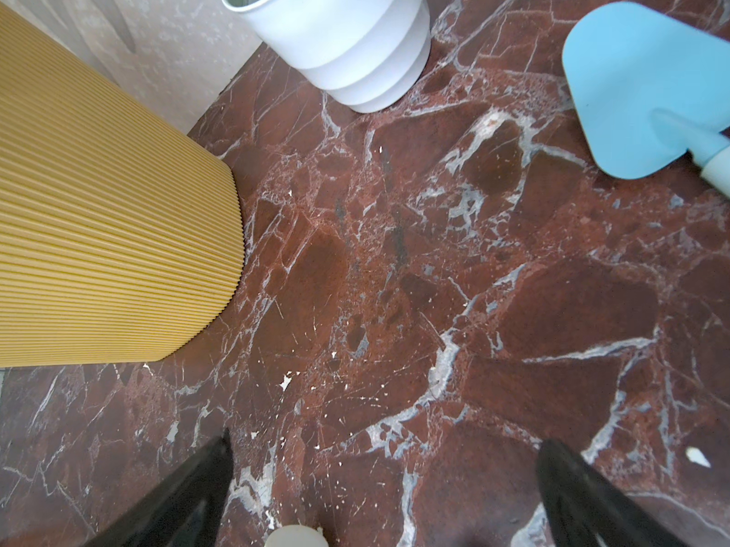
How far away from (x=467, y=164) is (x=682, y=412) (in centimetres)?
16.7

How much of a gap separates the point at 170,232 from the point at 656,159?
0.324m

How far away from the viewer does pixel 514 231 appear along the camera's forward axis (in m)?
0.184

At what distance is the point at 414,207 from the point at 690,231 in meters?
0.149

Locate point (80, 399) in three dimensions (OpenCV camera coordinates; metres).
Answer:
(-0.392, 0.162, 0.447)

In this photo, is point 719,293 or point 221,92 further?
point 221,92

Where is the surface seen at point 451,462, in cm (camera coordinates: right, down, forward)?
(5.0, 10.1, 17.3)

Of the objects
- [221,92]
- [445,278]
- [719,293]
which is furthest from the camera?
[221,92]

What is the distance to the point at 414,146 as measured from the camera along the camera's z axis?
9.50 inches

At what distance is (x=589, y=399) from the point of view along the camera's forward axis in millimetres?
146

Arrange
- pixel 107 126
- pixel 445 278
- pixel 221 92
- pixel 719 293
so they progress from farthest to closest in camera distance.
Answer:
pixel 221 92, pixel 107 126, pixel 445 278, pixel 719 293

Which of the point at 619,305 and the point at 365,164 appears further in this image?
the point at 365,164

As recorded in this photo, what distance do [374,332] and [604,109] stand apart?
7.24 inches

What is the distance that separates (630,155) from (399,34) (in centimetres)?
15.8

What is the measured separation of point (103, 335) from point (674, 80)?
0.418 metres

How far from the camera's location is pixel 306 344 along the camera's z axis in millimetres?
252

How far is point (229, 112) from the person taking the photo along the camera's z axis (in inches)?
16.43

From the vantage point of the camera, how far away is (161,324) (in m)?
0.289

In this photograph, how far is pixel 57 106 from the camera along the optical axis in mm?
217

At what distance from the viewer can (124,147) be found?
0.248 meters

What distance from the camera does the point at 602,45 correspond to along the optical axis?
163 mm

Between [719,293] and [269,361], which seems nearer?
[719,293]

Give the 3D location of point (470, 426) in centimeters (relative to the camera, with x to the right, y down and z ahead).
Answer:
(6.0, 8.1, 17.3)
